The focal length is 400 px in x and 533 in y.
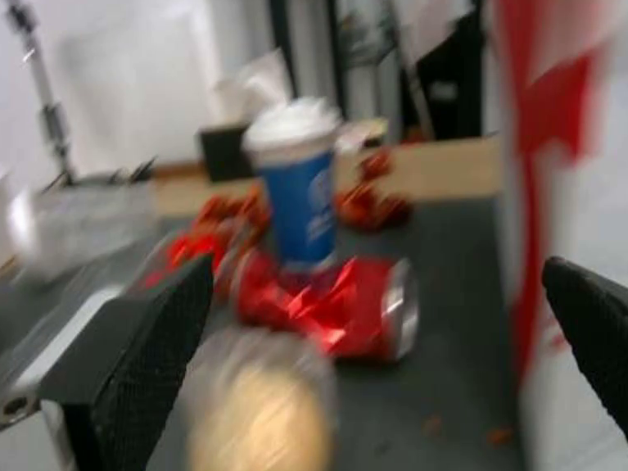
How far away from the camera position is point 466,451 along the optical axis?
0.749ft

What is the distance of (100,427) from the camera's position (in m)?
0.073

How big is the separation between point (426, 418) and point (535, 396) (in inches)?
3.12

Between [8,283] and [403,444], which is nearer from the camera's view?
[403,444]

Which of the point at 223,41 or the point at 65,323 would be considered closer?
the point at 65,323

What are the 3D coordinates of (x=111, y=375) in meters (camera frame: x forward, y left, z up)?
(0.077, 0.038, -0.020)

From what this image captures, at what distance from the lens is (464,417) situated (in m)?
0.247

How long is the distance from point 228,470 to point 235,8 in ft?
2.746

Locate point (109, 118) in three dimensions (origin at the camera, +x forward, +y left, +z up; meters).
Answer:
(0.943, 0.465, 0.201)

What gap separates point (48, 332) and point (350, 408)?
0.338 m

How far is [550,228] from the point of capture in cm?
16.1

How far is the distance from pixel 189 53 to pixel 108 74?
24.2cm

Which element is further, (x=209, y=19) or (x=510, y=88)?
(x=209, y=19)

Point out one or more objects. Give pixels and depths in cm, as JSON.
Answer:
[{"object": "crushed red can", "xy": [335, 303], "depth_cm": 28.7}, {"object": "wrapped bun", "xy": [259, 432], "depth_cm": 20.6}, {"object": "blue cup", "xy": [301, 189], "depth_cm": 38.0}]

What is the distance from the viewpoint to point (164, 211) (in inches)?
27.32

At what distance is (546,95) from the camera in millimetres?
155

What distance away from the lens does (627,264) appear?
154 millimetres

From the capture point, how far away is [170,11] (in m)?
0.817
